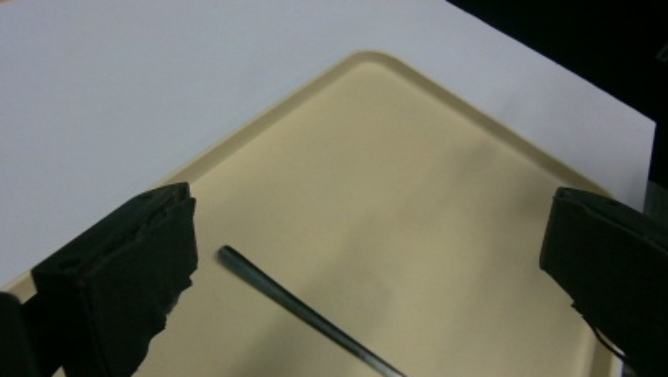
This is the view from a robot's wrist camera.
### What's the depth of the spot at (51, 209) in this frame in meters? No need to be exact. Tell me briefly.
The spot at (51, 209) sits about 0.19 m away.

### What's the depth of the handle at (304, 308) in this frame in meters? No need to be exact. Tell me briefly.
The handle at (304, 308) sits about 0.19 m away.

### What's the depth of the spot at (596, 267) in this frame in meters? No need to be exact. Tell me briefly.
The spot at (596, 267) sits about 0.07 m away.

